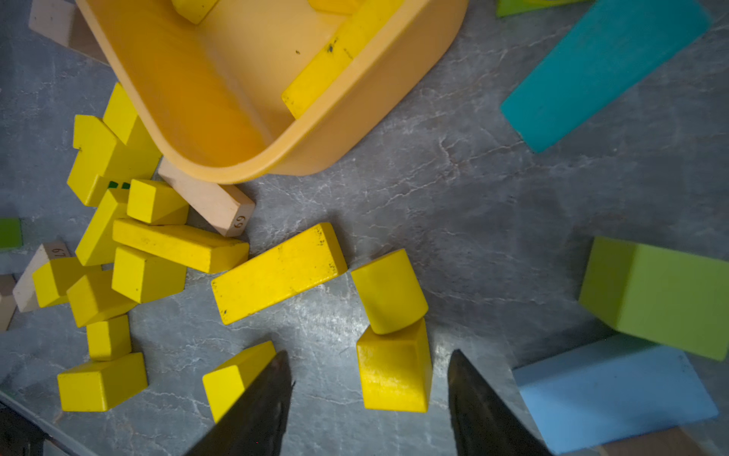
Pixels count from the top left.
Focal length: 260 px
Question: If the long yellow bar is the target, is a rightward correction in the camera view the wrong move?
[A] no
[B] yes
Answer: [B]

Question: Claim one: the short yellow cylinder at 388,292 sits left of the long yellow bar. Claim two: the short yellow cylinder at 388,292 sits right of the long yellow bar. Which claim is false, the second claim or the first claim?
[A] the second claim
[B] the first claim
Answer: [B]

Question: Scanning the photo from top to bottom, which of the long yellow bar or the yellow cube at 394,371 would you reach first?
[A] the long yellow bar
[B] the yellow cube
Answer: [A]

